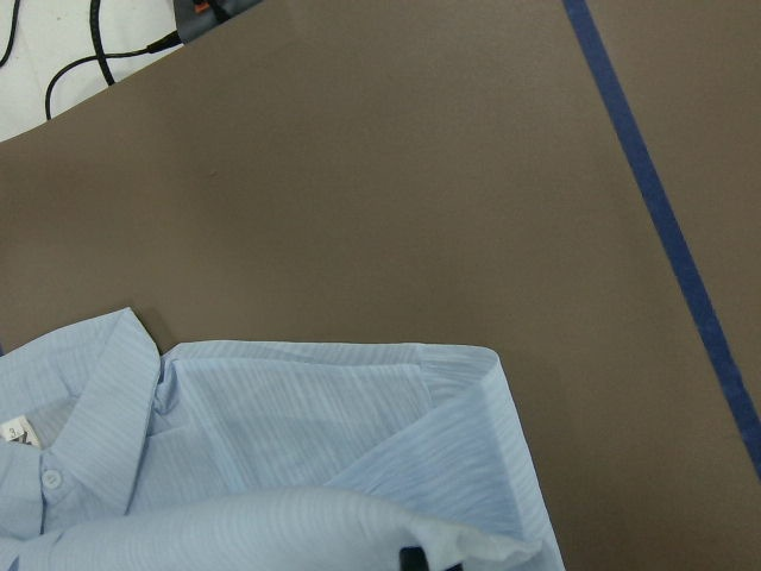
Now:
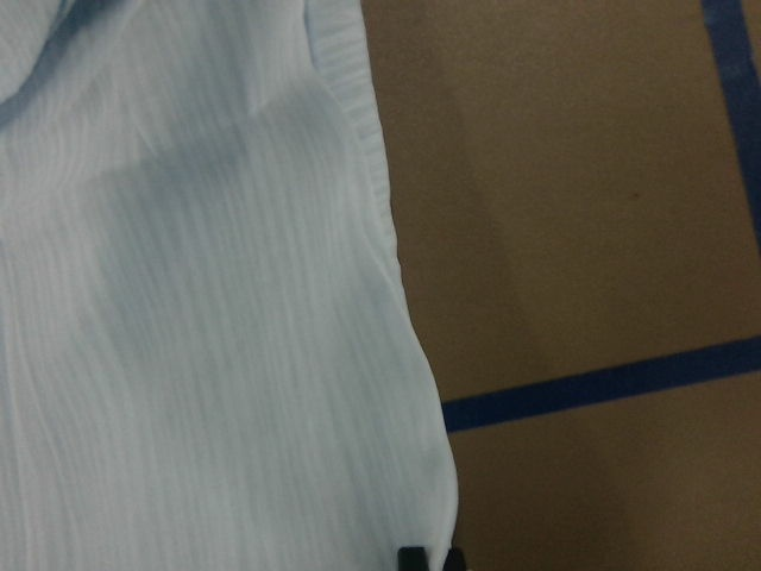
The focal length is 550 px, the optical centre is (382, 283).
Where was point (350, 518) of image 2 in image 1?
out of view
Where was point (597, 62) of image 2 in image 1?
[678, 460]
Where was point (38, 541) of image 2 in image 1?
out of view
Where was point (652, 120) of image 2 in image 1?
[717, 494]
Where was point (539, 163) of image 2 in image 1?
[650, 520]
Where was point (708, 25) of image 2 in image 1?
[744, 437]
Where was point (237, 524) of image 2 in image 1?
out of view
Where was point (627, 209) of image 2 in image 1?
[710, 548]
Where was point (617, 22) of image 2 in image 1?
[687, 436]
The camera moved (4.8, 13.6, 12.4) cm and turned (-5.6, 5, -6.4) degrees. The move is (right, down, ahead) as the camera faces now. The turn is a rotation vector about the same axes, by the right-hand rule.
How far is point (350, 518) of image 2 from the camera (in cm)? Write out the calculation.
Same point in image 1: out of view, so can't triangulate
Depth ≈ 16.8 cm
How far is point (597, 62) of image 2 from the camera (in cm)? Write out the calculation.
Same point in image 1: (678, 460)
Lens distortion: small
With the camera's turn undone = (678, 460) rotated by (5.6, -5, 6.4) degrees = (595, 424)
Disparity in y = 424 − 62 = 362 px
Pixels from centre = 424 − 283 = 141 px
Depth = (focal length × move down − pixels from centre × move ahead) ÷ disparity = (550 × 13.6 − 141 × 12.4) ÷ 362 = (7480 − 1748.4) ÷ 362 = 5731.6 ÷ 362 = 15.8 cm
